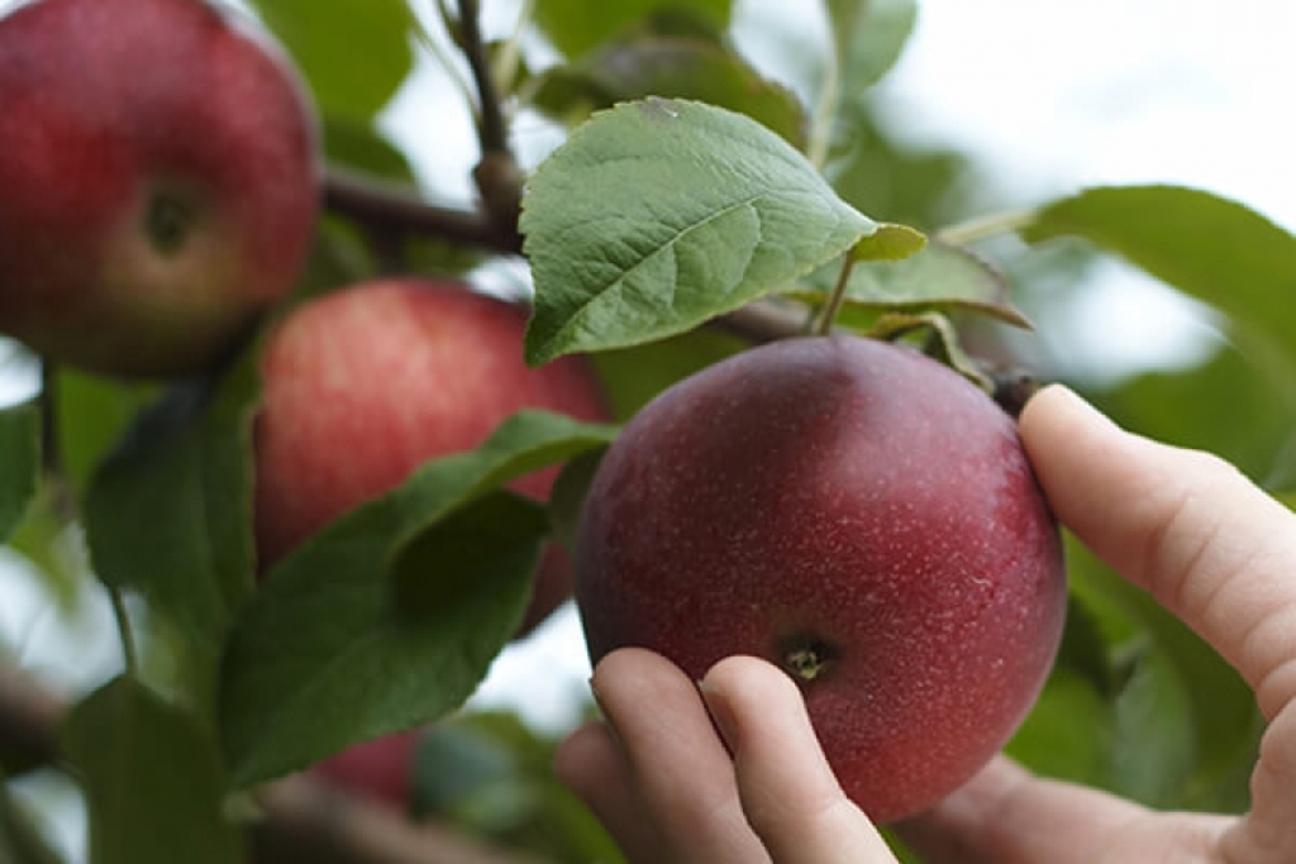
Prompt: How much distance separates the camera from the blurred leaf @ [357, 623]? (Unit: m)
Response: ~0.419 meters

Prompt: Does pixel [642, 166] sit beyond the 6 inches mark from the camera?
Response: yes

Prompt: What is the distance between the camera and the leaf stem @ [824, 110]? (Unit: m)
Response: ~0.458 meters

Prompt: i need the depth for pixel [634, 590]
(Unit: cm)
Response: ~36.1 centimeters

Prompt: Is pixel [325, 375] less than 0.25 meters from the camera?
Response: no

